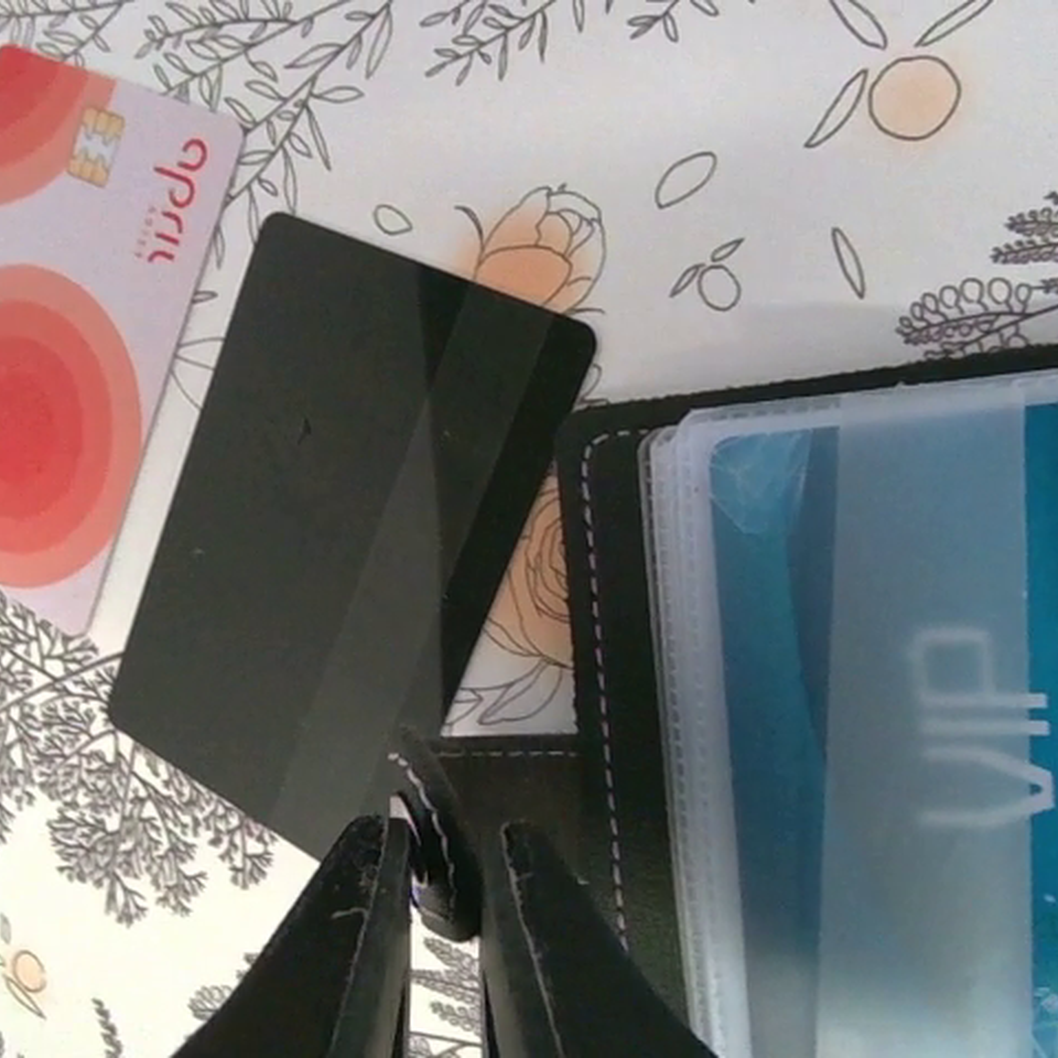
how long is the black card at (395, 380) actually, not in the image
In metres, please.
0.085 m.

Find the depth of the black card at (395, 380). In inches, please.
5.2 in.

